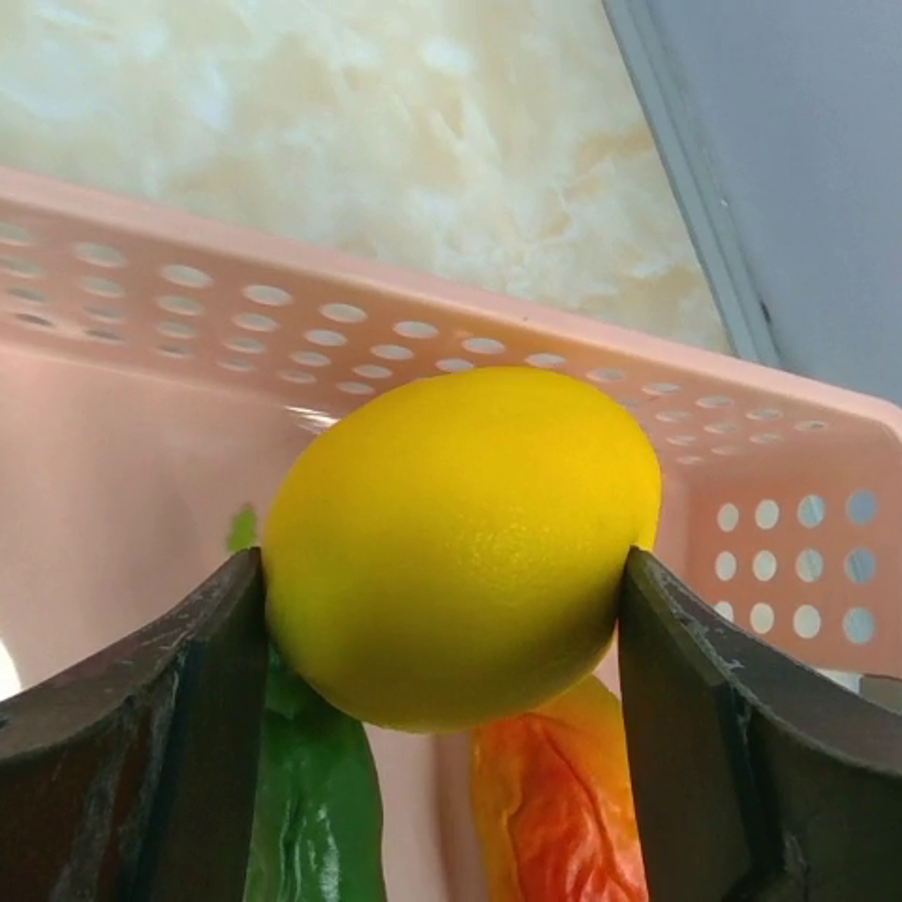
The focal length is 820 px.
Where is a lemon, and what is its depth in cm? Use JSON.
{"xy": [465, 508], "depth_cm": 12.1}
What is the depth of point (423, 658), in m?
0.120
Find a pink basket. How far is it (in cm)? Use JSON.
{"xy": [17, 367], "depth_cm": 19.9}
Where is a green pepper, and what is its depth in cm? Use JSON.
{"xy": [316, 863], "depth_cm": 12.7}
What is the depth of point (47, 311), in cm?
17.6
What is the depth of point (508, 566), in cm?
12.0
